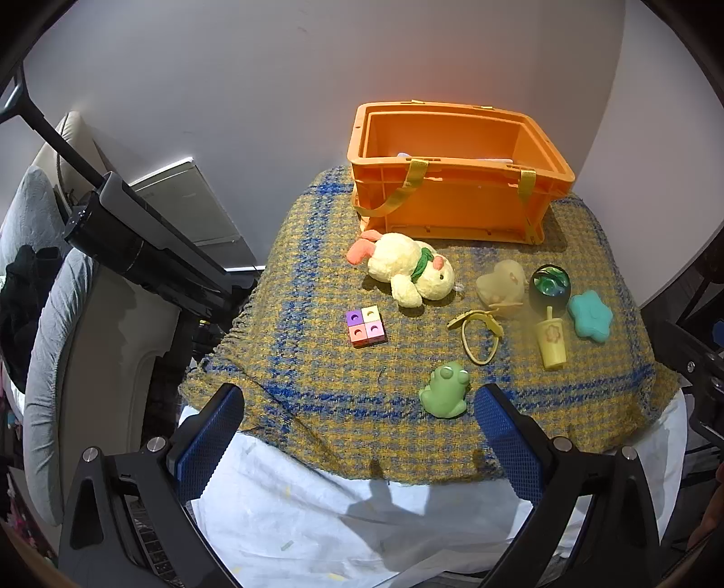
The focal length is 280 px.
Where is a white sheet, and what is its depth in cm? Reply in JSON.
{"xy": [285, 523], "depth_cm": 21.3}
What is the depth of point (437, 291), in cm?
33.3
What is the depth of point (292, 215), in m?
0.463
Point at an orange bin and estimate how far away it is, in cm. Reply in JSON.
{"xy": [448, 191], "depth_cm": 32.2}
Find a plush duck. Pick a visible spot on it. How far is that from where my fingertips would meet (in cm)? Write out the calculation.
Where the fingertips would meet: pixel (359, 377), depth ≈ 13.1 cm
Plush duck: pixel (413, 268), depth ≈ 33.4 cm
Ahead = object depth − fingertip depth = 33.4 − 13.1 = 20.3 cm
Right of the fingertips ≈ 6.5 cm
Down from the fingertips ≈ -7.9 cm
Total distance = √(ahead² + right² + down²) = √(20.3² + 6.5² + (-7.9)²) = 22.7 cm
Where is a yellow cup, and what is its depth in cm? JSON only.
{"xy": [549, 331], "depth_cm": 28.5}
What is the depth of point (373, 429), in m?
0.290
